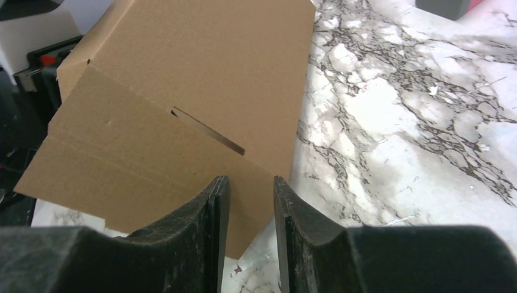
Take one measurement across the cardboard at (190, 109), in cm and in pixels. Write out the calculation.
Real size ≈ 14.3 cm
Edge pixels: (58, 79), (295, 134)
Size in pixels = √((295 − 58)² + (134 − 79)²) = 243 px
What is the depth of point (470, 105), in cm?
18.3
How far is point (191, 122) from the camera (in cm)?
13.4
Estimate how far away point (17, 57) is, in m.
0.139
